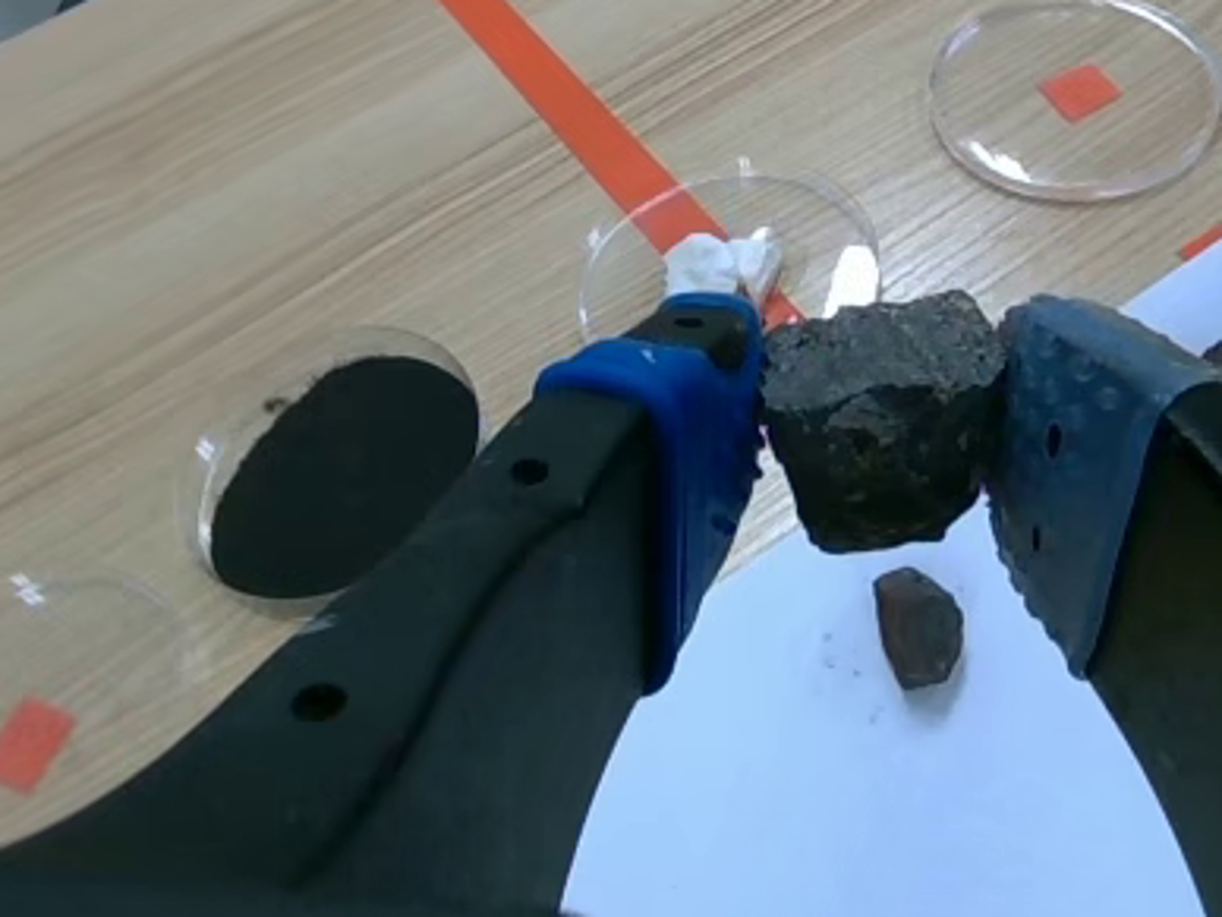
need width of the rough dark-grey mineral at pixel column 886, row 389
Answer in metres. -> Around 0.024 metres.
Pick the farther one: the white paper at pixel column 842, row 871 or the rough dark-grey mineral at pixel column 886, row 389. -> The white paper.
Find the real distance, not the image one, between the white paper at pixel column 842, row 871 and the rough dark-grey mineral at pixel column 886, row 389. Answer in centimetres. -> Around 18.3 centimetres.
